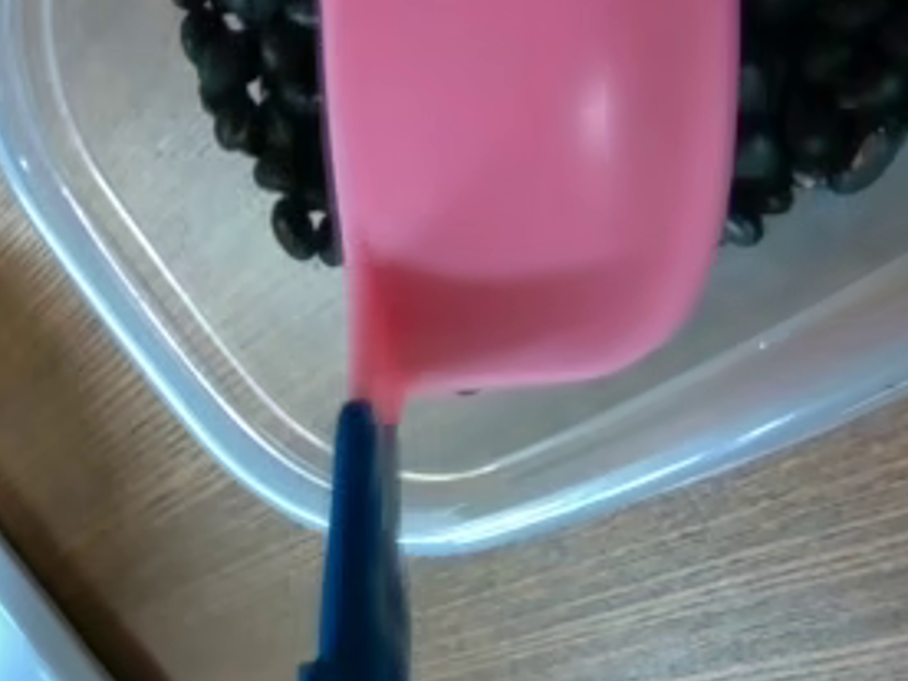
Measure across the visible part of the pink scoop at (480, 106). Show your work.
Physical size: about 4.7 cm
Endpoints: (330, 106), (735, 106)
Size in pixels = 735 - 330 = 405 px
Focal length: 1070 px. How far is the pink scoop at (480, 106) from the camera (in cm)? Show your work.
Distance from the camera = focal length * physical size / size in pixels = 1070 * 4.7 / 405 = 12.4 cm
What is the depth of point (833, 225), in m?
0.18
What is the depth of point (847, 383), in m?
0.12
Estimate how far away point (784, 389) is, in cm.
12.0
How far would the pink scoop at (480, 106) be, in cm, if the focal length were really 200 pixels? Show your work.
Distance from the camera = focal length * physical size / size in pixels = 200 * 4.7 / 405 = 2.3 cm
